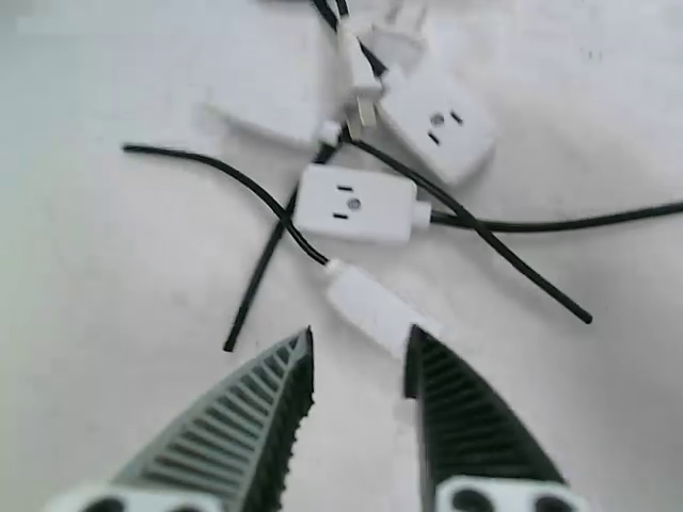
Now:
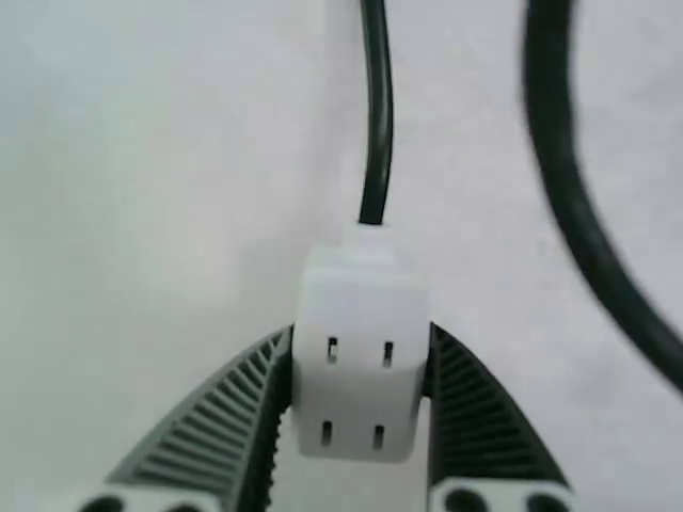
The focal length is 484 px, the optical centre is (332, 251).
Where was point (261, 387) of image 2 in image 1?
on the gripper
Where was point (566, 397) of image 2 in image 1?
hidden
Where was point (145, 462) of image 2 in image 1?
on the gripper
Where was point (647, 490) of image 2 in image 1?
out of view
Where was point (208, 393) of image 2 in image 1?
on the gripper
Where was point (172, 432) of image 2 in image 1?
on the gripper
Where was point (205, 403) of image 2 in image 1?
on the gripper
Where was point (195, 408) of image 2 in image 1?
on the gripper
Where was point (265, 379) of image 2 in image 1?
on the gripper
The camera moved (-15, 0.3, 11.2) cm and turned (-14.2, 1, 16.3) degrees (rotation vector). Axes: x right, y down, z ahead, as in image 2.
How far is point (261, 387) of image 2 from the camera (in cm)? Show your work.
In image 1: it moves with the camera, so can't triangulate
Depth by eye ~ 10.4 cm
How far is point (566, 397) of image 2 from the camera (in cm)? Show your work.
In image 1: hidden, so can't triangulate
Depth by eye ~ 18.0 cm
